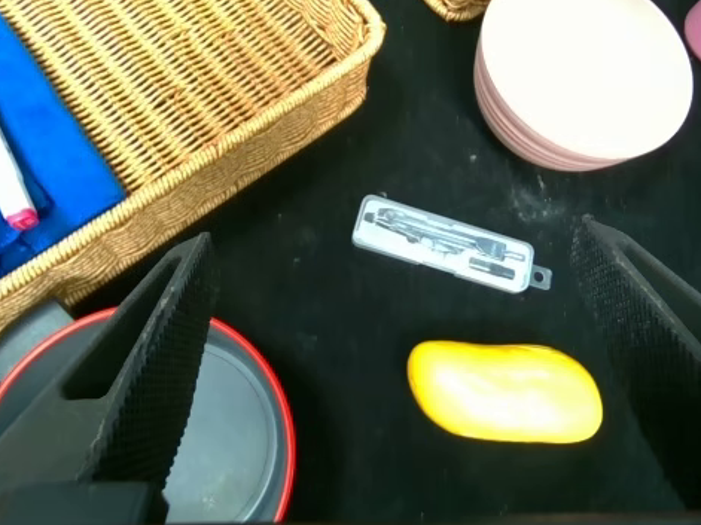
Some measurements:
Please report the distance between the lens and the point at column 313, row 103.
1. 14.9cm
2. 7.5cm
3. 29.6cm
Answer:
3
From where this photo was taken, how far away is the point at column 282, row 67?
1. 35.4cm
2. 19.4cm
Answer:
1
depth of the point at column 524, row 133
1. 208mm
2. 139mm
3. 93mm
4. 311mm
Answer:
4
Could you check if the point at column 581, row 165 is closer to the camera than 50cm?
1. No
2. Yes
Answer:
2
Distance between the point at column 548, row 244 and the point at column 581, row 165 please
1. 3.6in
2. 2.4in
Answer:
2
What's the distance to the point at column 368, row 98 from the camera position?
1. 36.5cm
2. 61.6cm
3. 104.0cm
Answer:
1
